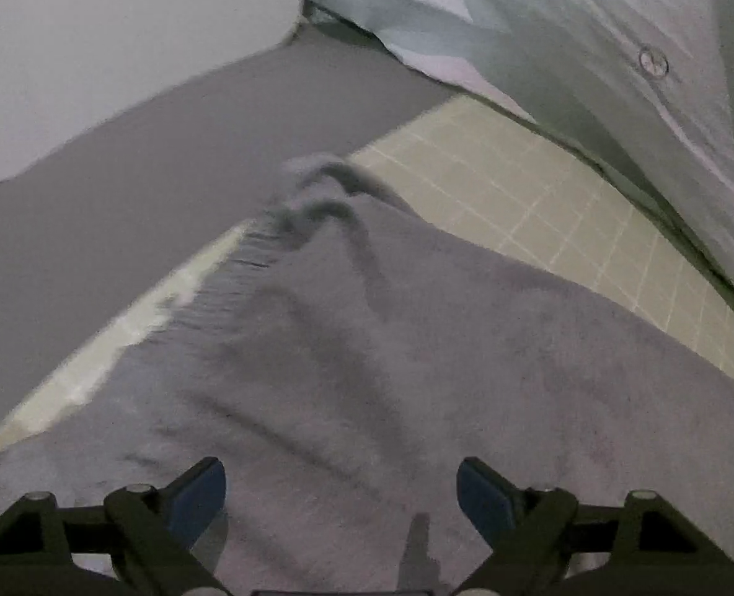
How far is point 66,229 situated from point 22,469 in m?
0.16

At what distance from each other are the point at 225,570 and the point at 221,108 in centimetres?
32.7

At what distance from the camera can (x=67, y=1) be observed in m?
0.23

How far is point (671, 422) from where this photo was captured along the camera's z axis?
10.54 inches

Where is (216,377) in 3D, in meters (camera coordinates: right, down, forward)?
(-0.075, 0.039, 0.222)

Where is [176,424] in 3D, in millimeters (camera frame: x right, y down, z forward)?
(-91, 59, 206)

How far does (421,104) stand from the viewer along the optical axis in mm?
390

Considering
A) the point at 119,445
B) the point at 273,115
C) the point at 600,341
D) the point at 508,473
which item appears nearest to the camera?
the point at 119,445

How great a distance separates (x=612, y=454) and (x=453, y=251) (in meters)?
0.16

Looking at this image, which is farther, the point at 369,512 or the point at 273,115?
the point at 273,115

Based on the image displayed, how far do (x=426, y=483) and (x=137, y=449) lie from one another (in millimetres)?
142

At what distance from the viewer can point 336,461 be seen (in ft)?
0.70

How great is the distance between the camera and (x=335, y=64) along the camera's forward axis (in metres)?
0.41

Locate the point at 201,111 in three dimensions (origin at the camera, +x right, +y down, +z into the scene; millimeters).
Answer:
(-129, -153, 338)

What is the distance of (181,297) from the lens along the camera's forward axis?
0.24m

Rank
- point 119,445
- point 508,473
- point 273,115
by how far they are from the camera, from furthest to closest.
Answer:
point 273,115 > point 508,473 > point 119,445

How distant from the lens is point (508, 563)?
0.07 m

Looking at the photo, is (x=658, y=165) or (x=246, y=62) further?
(x=246, y=62)

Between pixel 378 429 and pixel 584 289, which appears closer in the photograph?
pixel 378 429

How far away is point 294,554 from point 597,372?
0.702ft

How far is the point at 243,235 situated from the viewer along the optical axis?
25.5 cm

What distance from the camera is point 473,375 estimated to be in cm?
25.4

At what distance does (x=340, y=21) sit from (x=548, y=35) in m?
0.23
